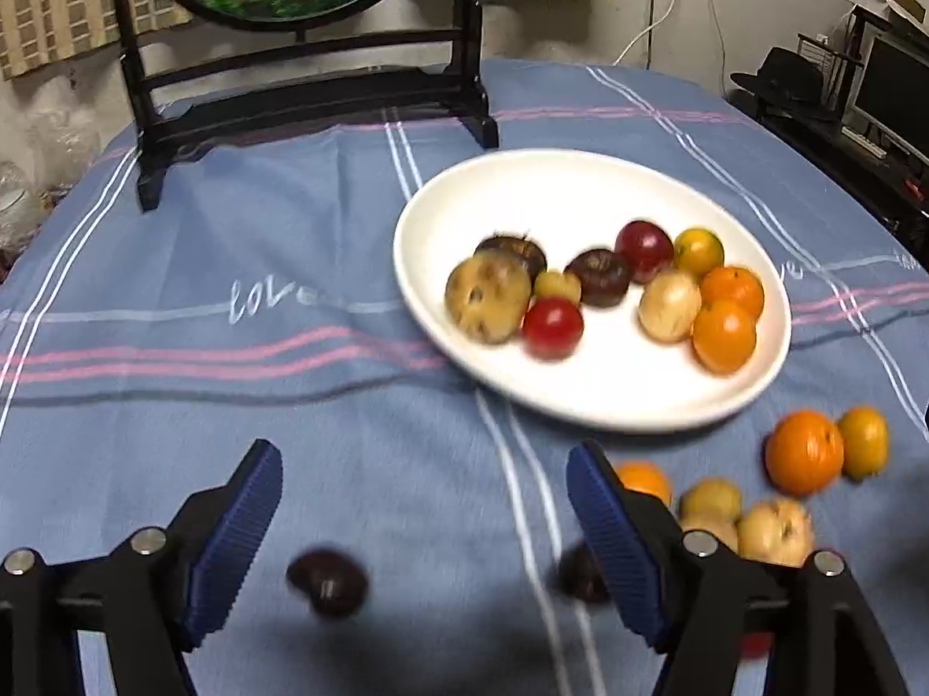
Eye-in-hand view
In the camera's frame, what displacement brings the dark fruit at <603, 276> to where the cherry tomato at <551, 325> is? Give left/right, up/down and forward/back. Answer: Left by 4.2 cm, down by 2.8 cm and back by 3.3 cm.
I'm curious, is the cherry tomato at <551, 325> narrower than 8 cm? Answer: Yes.
